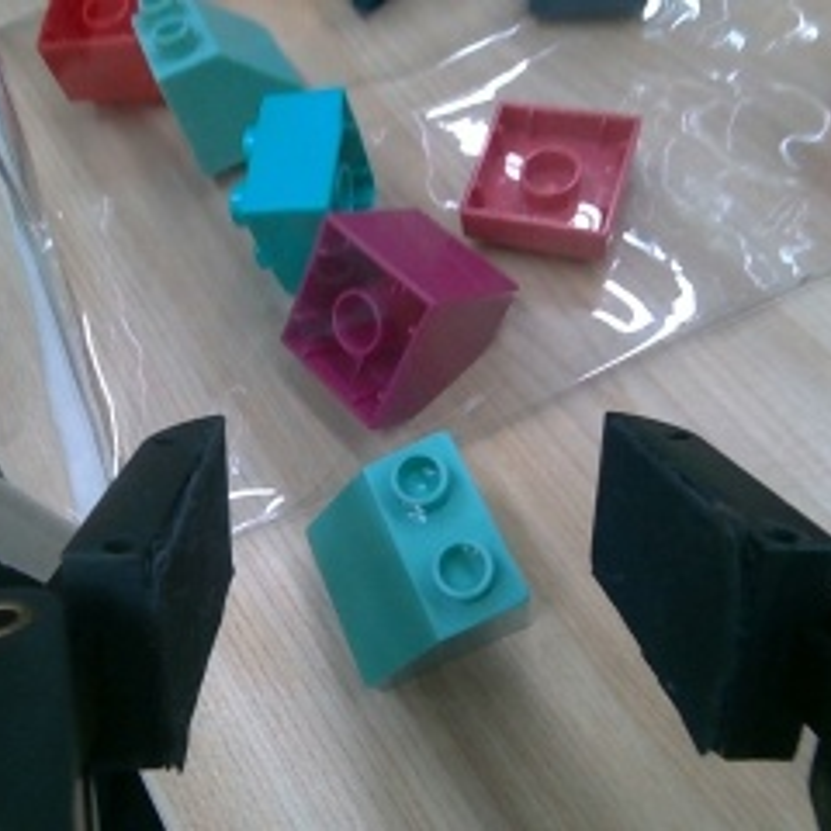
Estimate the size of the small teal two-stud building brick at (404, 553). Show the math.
Actual size ≈ 3.1 cm
Endpoints: (362, 471), (449, 640)
Size in pixels = √((449 - 362)² + (640 - 471)²) = 190 px
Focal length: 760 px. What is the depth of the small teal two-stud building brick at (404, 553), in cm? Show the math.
Distance = focal length × actual size / size in pixels = 760 × 3.1 / 190 = 12.4 cm
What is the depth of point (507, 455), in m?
0.153
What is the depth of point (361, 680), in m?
0.142
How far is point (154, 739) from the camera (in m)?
0.072
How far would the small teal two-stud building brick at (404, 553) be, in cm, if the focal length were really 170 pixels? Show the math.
Distance = focal length × actual size / size in pixels = 170 × 3.1 / 190 = 2.8 cm
